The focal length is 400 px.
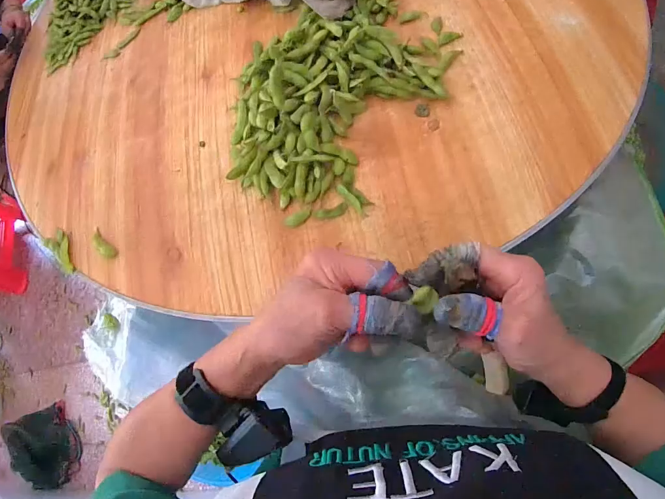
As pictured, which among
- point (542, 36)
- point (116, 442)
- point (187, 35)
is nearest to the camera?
point (116, 442)

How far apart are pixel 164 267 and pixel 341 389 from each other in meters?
0.217

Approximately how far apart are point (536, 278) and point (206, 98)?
1.284 feet

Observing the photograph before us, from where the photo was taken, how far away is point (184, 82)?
1.439ft

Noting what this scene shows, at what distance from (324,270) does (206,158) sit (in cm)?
22.2

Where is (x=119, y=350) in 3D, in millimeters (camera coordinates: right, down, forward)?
(-261, 125, 430)

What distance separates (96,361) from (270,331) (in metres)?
0.339

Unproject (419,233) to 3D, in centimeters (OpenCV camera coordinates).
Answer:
(7.9, -1.5, 36.0)

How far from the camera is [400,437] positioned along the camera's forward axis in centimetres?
27.2

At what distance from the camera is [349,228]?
37.2 cm

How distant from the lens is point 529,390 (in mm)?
323

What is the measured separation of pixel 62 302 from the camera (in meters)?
1.179

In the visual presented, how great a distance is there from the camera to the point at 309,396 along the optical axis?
387 millimetres

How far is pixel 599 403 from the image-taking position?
0.836 feet

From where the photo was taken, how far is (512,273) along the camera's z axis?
10.06 inches

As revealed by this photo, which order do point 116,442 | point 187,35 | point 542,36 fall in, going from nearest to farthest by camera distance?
point 116,442 < point 542,36 < point 187,35

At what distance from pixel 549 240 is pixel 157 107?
482mm

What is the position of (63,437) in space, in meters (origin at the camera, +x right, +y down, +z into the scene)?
(-0.933, 0.660, 1.044)

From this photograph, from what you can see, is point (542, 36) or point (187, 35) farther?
point (187, 35)

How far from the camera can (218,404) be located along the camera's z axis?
10.82 inches

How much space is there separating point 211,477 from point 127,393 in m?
0.151

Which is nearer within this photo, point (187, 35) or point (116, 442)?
point (116, 442)
